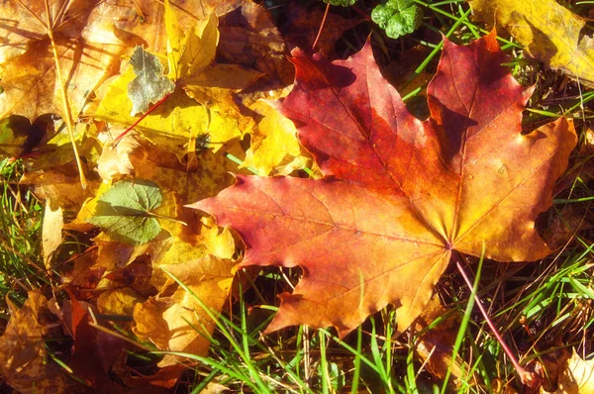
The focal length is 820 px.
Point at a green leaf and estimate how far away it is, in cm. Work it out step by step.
Pixel: (129, 212)
Opposite edges: (92, 224), (161, 197)
Apparent size = √((161 - 92)² + (224 - 197)²) = 74 px
Real size ≈ 2.8 cm
Distance = focal length · real size / apparent size = 820 · 2.8 / 74 = 31.0 cm
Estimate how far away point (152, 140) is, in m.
0.311
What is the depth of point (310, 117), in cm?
27.4
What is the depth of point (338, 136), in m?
0.274
